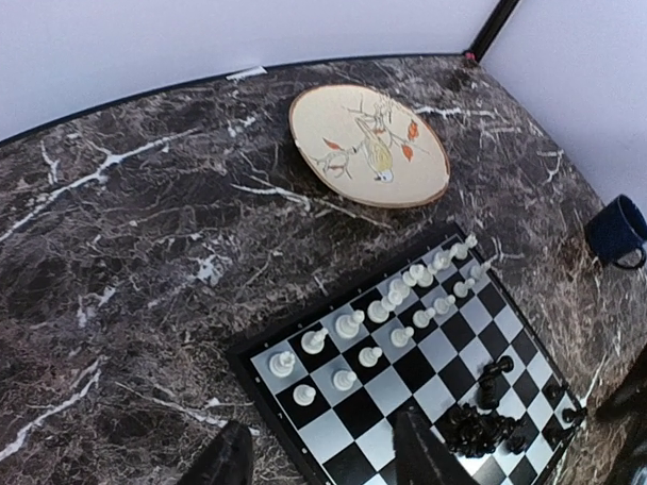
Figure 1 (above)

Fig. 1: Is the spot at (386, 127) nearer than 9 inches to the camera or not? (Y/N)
N
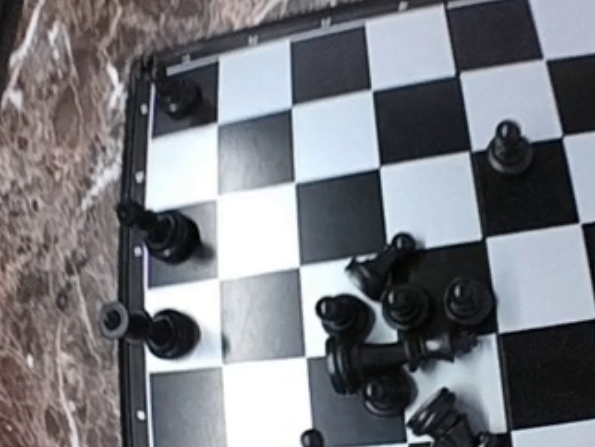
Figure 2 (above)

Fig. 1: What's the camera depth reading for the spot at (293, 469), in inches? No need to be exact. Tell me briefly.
It's about 9 inches away.
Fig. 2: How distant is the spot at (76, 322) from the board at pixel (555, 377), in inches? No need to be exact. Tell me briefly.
approx 8 inches
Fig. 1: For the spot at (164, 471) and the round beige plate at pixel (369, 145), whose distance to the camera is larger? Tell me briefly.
I think the round beige plate at pixel (369, 145).
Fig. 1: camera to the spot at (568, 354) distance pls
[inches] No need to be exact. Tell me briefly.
Close to 15 inches.
